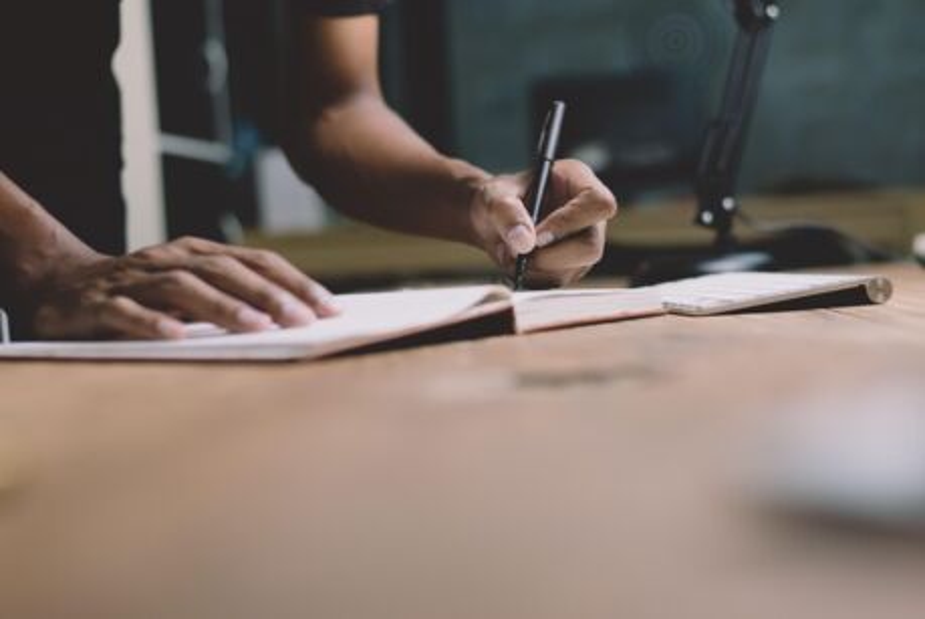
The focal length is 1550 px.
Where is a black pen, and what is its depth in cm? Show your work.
Pixel: (541, 176)
Edges: (516, 289), (559, 101)
Apparent size = √((559 - 516)² + (289 - 101)²) = 193 px
Physical size ≈ 13.3 cm
Depth = focal length · physical size / apparent size = 1550 · 13.3 / 193 = 106.8 cm
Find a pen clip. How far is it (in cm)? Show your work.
Pixel: (551, 132)
Edges: (545, 160), (559, 101)
Apparent size = √((559 - 545)² + (160 - 101)²) = 61 px
Physical size ≈ 4.2 cm
Depth = focal length · physical size / apparent size = 1550 · 4.2 / 61 = 106.7 cm
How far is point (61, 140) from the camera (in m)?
1.345
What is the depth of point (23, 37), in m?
1.323
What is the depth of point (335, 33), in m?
1.450
